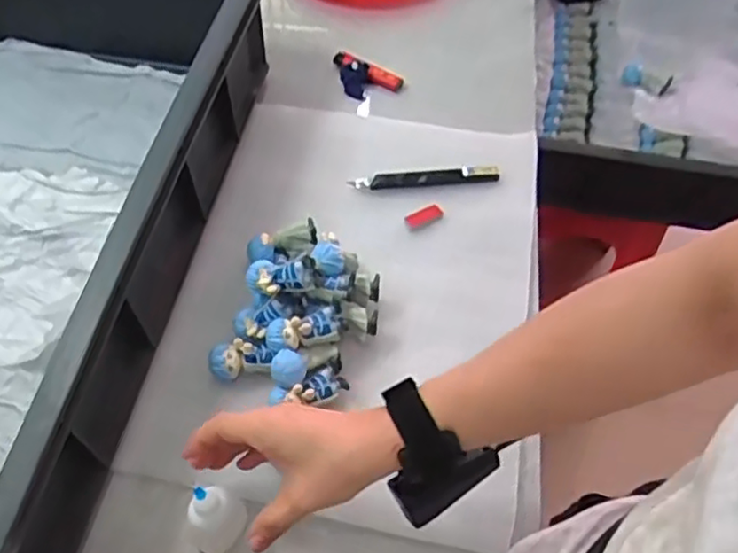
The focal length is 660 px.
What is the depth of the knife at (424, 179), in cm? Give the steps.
Edge pixels: (348, 183), (500, 173)
Actual size across the view ≈ 14.4 cm
Size in pixels = √((500 − 348)² + (183 − 173)²) = 152 px
Depth = focal length × actual size / size in pixels = 660 × 14.4 / 152 = 62.5 cm
